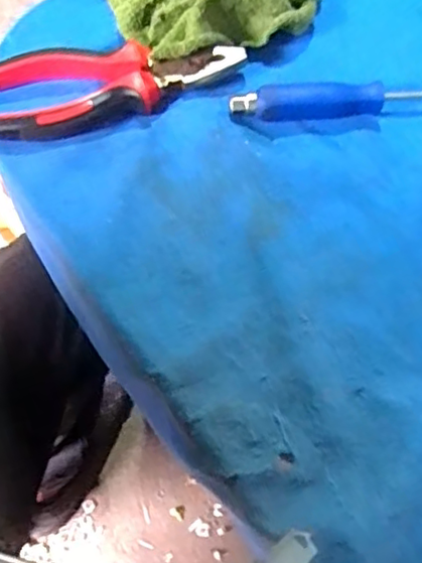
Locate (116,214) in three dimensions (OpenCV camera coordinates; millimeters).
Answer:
(-53, -37, 357)

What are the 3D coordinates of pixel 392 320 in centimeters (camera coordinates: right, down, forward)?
(9.7, 2.1, 34.6)

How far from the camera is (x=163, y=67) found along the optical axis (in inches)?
15.14

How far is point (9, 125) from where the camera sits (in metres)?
0.370

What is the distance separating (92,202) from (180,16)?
0.131 m

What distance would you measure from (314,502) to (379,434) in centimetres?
4.6

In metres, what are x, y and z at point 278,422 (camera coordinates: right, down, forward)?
(0.034, 0.071, 0.326)

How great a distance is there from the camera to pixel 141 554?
880 mm

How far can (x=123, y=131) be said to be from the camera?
0.384 m

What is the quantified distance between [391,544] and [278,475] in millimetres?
59

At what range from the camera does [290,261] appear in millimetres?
358

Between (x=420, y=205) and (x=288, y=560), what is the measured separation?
209mm

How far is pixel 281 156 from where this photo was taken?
0.382 metres

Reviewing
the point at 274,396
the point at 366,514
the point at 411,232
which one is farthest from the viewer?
the point at 411,232

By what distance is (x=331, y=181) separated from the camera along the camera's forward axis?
377 millimetres

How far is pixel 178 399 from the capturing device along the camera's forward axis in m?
0.328

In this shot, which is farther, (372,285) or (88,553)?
(88,553)

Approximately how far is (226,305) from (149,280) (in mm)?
44

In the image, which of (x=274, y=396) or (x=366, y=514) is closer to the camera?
(x=366, y=514)

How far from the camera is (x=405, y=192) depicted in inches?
14.78

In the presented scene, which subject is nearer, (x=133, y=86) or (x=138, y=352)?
(x=138, y=352)

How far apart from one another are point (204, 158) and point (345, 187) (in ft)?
0.275

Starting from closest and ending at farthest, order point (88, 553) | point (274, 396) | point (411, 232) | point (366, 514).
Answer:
point (366, 514), point (274, 396), point (411, 232), point (88, 553)
